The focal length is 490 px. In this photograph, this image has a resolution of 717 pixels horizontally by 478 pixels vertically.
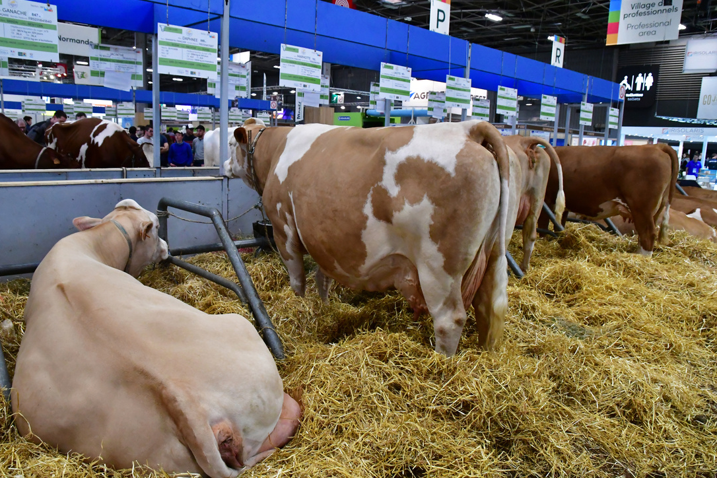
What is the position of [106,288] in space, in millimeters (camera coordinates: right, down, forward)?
(-1112, 220, 2113)

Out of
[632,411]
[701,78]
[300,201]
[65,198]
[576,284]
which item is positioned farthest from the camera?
[701,78]

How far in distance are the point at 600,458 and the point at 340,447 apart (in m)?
1.20

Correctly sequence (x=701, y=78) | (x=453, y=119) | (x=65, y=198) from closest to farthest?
(x=65, y=198) → (x=453, y=119) → (x=701, y=78)

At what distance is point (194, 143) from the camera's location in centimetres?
1333

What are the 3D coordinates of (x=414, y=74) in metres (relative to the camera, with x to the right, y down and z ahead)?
(1.12, -3.31, 9.77)

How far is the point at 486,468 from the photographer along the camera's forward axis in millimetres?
1974

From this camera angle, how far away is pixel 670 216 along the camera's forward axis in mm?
7613

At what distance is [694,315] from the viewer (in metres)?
4.04

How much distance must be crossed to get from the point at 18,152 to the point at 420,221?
5757mm

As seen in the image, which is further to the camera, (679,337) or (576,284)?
(576,284)

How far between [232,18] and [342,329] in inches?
161

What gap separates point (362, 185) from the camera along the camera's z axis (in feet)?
9.10

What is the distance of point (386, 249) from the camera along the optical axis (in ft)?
9.12

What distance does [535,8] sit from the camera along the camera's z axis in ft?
66.5

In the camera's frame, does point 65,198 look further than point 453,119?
No

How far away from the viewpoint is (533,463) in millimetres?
2113

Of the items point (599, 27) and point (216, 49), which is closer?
point (216, 49)

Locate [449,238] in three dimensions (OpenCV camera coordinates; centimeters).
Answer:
(47, -1, 253)

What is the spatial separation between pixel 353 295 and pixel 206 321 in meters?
1.92

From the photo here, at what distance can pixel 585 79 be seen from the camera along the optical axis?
11.6 meters

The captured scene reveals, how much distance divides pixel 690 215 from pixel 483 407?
8.08m

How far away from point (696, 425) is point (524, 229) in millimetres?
2944
